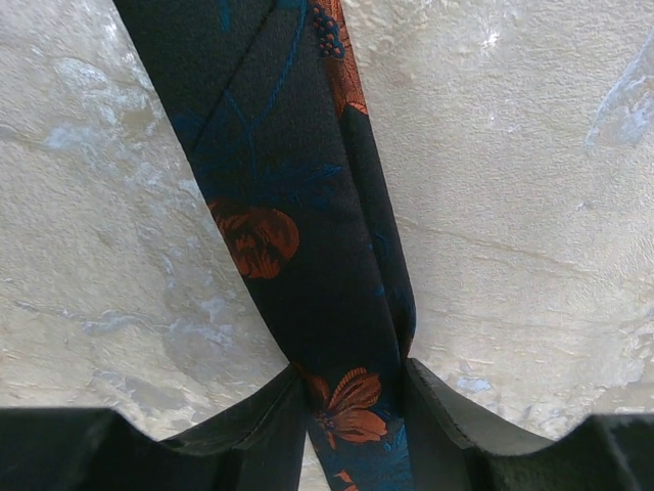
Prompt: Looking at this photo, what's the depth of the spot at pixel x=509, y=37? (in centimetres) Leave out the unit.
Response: 9.4

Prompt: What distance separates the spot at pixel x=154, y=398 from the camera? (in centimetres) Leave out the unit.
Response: 15.3

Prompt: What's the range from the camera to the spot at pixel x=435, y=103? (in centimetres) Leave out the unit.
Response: 10.1

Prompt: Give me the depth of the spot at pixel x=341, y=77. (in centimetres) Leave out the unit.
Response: 9.2

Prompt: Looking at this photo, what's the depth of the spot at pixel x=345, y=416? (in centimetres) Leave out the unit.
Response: 13.6

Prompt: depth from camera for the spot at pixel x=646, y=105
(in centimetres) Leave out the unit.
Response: 10.5

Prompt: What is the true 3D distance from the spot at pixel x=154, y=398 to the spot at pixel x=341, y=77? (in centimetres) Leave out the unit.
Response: 12.2

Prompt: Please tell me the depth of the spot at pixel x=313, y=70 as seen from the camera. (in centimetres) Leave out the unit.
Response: 9.0

